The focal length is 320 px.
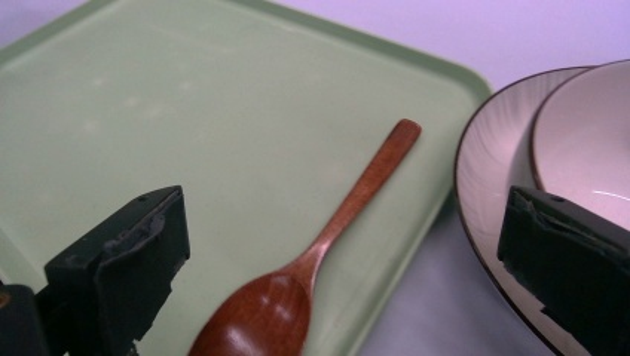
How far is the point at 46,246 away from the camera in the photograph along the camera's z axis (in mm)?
183

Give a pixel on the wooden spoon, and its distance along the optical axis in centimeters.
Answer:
(312,260), 16.0 centimeters

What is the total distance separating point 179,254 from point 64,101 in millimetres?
247

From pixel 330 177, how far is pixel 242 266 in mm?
70

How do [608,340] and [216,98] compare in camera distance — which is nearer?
[608,340]

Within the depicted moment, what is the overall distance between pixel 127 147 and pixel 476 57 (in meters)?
0.26

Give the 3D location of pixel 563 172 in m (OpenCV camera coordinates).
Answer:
(0.110, -0.002, 0.142)

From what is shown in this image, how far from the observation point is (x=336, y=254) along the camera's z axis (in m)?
0.17

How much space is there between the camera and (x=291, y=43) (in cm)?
26.5

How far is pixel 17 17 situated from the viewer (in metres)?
0.34

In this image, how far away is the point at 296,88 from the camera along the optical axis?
23.7 centimetres

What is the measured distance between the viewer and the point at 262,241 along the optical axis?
17.3cm

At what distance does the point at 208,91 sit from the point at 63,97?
0.397 feet

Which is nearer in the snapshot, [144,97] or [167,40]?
[144,97]

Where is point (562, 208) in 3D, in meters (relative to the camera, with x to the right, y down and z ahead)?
(0.057, 0.007, 0.074)

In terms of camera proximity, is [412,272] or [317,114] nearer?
[412,272]

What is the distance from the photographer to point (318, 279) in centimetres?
16.0

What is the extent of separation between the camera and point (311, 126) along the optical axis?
8.45 inches
